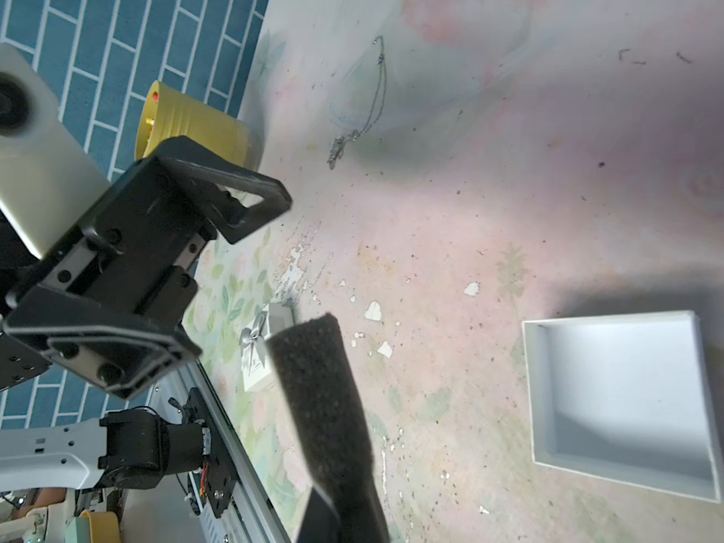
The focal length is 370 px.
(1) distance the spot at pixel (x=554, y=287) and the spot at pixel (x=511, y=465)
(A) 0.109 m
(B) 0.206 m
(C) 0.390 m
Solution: (A) 0.109 m
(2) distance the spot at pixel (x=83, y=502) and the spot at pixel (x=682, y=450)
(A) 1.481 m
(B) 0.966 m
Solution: (A) 1.481 m
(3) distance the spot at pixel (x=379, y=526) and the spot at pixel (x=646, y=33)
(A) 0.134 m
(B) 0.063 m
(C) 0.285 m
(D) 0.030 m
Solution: (C) 0.285 m
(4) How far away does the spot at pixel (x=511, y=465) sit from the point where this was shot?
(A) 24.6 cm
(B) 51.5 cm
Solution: (A) 24.6 cm
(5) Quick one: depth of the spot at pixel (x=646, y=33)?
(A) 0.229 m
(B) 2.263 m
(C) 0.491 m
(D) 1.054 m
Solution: (A) 0.229 m
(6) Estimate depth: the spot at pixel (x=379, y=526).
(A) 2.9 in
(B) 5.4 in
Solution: (A) 2.9 in
